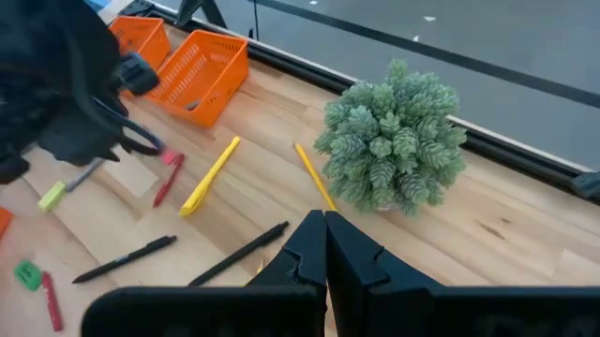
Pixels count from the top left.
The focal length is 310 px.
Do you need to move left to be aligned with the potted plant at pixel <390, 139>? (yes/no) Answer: no
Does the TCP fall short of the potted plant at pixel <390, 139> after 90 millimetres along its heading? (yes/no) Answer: yes
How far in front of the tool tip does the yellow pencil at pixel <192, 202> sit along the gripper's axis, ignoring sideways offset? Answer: roughly 27.0 centimetres
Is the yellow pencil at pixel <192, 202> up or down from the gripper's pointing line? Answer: down
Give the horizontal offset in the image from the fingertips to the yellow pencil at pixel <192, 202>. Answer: left: 15.1 centimetres
